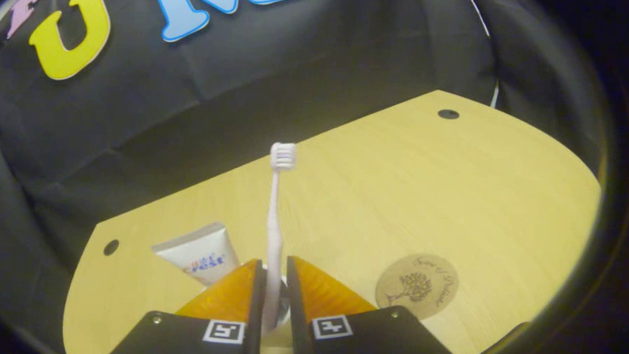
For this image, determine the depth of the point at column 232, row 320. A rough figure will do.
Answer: 7 cm
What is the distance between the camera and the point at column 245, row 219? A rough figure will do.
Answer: 36 cm
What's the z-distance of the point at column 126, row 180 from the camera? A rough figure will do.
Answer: 44 cm
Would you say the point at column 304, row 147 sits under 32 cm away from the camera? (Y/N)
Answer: N
